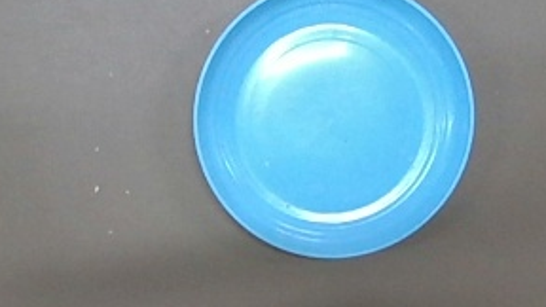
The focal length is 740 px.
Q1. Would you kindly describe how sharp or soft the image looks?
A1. The image looks somewhat soft and low in resolution, without much fine detail.

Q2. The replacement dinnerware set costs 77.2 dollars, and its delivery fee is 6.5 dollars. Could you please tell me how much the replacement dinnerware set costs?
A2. The replacement dinnerware set costs 77.2 dollars.

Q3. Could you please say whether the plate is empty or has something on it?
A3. The plate appears to be empty.

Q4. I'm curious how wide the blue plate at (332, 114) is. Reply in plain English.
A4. Roughly 198 mm.

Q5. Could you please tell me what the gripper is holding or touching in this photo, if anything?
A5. The gripper isn't visible in this photo, and nothing can be seen being held or touched.

